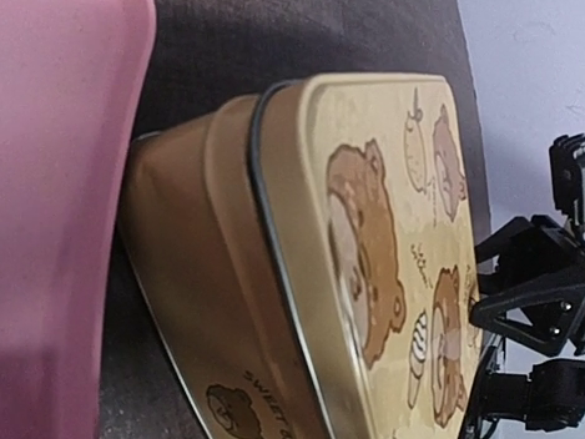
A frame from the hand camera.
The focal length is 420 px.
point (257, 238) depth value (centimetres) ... 9.1
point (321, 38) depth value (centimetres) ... 22.9
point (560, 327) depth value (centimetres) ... 22.9
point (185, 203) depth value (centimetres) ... 10.0
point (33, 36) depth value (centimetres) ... 9.8
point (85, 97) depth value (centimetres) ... 11.2
